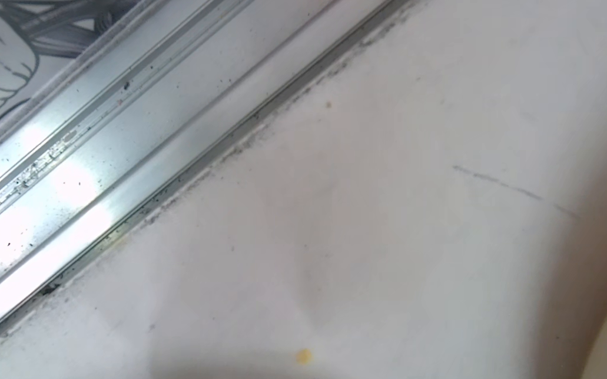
Does the spot at 564,277 lie beyond 6 centimetres of the camera? (Y/N)
=> Y
Does the spot at 21,348 lie beyond 4 centimetres of the camera? (Y/N)
=> Y
Does the spot at 176,305 lie beyond 24 centimetres of the camera? (Y/N)
=> N
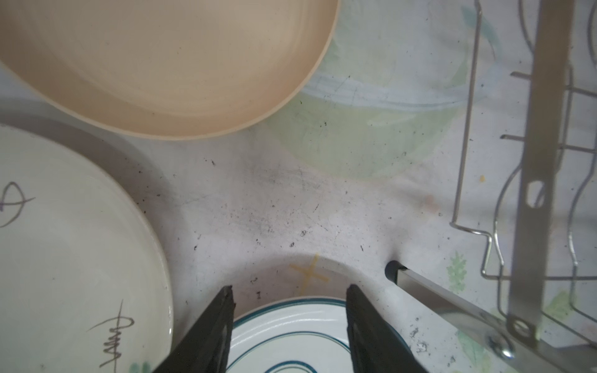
Does the spot at 257,297 lie beyond 9 centimetres of the camera? (Y/N)
=> Y
Does the spot at 316,77 lie beyond 7.3 centimetres of the camera? (Y/N)
=> Y
Does the spot at 56,123 lie beyond 30 centimetres of the camera? (Y/N)
=> N
